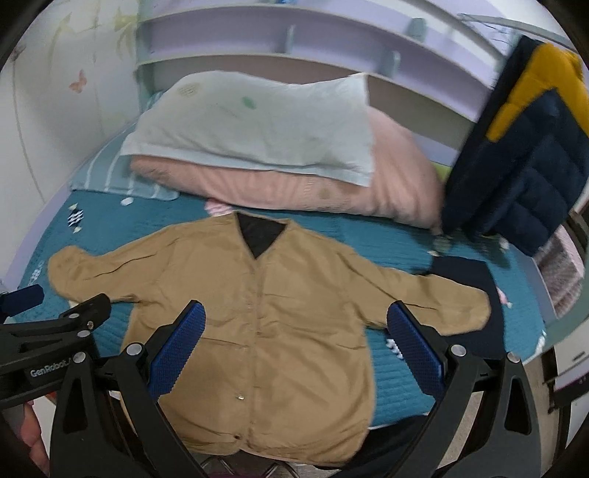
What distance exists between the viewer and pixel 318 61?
709mm

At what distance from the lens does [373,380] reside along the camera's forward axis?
348 millimetres

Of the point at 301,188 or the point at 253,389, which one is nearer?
the point at 253,389

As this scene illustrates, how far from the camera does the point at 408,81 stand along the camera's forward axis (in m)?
0.784

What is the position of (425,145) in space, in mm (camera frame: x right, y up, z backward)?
(742, 537, -1056)

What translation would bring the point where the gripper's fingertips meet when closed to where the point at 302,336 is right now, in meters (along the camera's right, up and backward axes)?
(0.013, -0.141, -0.263)

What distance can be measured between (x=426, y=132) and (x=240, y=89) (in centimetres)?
100.0

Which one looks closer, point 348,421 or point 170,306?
point 348,421

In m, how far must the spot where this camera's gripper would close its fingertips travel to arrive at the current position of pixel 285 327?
0.303

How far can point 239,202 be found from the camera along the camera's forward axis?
61.2 cm

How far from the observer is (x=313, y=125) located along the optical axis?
53.0cm

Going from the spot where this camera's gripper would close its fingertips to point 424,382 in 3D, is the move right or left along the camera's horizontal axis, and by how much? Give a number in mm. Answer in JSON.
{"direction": "right", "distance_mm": 51}

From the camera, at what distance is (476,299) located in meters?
0.405

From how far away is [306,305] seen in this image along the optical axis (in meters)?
0.443

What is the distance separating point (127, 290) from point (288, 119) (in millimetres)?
563

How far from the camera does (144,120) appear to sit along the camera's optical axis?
1.587ft

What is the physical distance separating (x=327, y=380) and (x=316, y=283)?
0.695ft

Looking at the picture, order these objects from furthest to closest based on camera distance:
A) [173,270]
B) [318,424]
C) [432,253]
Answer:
[432,253] > [173,270] > [318,424]

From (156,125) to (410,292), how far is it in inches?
30.92

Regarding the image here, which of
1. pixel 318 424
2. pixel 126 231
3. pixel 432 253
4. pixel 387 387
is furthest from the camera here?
pixel 432 253

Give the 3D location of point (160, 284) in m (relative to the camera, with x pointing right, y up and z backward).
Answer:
(-0.274, -0.090, -0.399)

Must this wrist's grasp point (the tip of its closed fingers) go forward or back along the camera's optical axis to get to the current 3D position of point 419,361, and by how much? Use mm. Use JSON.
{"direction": "back", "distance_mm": 55}

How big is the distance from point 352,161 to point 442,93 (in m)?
0.868

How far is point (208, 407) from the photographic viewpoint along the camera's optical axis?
0.927 feet

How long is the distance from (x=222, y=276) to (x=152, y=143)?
1.380 ft

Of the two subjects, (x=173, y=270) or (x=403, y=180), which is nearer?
(x=173, y=270)

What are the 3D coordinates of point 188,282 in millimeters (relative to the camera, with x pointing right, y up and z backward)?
(-218, -87, -424)
